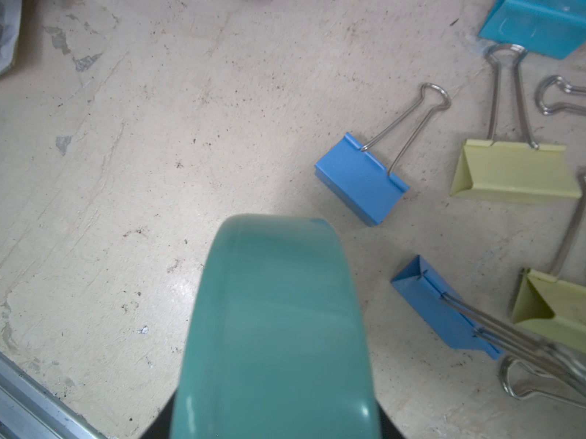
the spot at pixel x=5, y=72 vs the spot at pixel x=411, y=392 depth delta: 48 mm
camera-nearest of the spot at pixel x=549, y=374 and the spot at pixel x=149, y=44: The spot at pixel x=549, y=374
real distance the spot at pixel x=166, y=81 to the spot at pixel x=381, y=257: 212 mm
